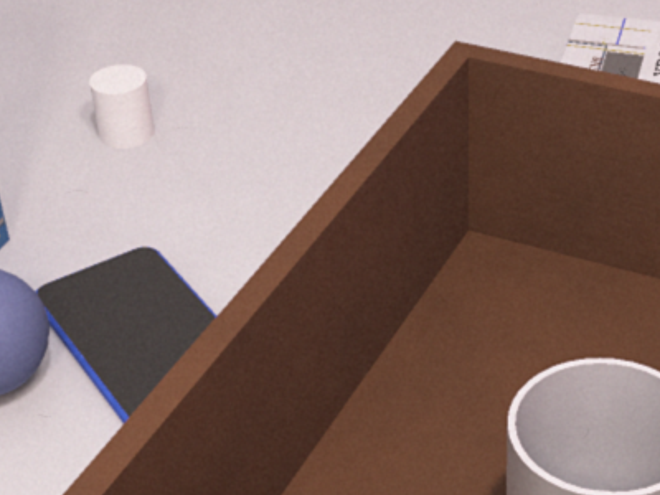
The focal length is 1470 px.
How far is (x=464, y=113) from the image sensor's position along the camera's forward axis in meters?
0.808

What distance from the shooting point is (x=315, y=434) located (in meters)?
0.727

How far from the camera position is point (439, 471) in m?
0.711

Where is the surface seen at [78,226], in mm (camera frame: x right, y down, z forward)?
(-150, -12, 893)

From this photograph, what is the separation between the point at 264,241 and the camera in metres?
0.871

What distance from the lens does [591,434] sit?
2.191ft

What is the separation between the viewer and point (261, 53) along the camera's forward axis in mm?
1046

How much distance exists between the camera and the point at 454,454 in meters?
0.719

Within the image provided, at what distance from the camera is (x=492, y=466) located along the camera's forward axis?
712mm

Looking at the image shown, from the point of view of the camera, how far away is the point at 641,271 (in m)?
0.820
